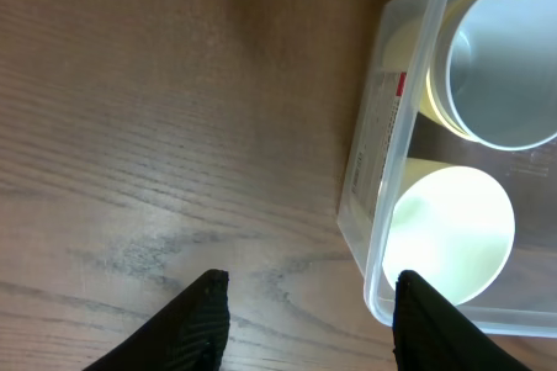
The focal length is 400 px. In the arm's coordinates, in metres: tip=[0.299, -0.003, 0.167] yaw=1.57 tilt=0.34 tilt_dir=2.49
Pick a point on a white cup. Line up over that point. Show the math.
White cup: pixel (454, 221)
Going straight down, the gripper lands at: (246, 155)
Offset right in the image ≈ 0.101 m
Offset up in the image ≈ -0.021 m
Image right, in the arm's axes = (cos(yaw), sin(yaw)) = (cos(1.57), sin(1.57)) = (0.001, 1.000)
Image up, in the arm's axes = (-sin(yaw), cos(yaw)) = (-1.000, 0.001)
Move = offset right × image right + offset up × image up = 0.101 × (0.001, 1.000) + (-0.021) × (-1.000, 0.001) = (0.021, 0.101) m
Target = tip + move = (0.299, -0.003) + (0.021, 0.101) = (0.320, 0.098) m
Distance to move = √(0.021² + 0.101²) = 0.103 m
Lined up before the move (within 0.02 m)? 0.103 ≥ 0.02, so no
